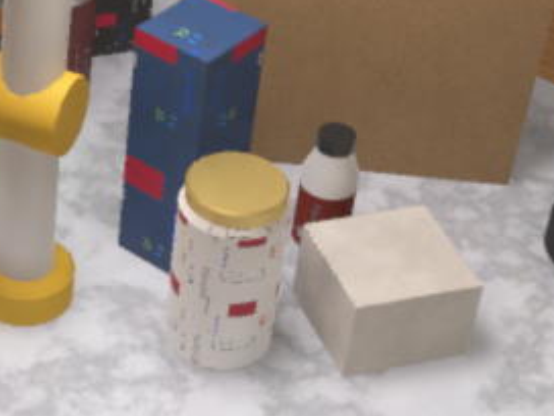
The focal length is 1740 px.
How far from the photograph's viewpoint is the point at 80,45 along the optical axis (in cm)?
151.2

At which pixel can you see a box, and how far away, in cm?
[184,111], 130.3 cm

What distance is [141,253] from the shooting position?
1.41 m

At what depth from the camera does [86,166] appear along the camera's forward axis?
4.924 ft

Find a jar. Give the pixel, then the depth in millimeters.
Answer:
[227, 260], 1247 millimeters

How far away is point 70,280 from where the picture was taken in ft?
4.37

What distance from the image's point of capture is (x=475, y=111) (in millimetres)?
1503

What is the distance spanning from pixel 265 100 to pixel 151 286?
0.687 feet

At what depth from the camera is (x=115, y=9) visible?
1611 millimetres

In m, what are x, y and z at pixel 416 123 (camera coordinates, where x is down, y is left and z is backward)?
(-0.072, -0.118, -1.511)

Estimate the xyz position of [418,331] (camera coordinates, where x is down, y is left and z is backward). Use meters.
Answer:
(0.093, -0.106, -1.330)

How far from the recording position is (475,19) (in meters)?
1.45

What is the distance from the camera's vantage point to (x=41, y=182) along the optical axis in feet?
4.15

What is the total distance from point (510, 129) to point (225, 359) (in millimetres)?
361
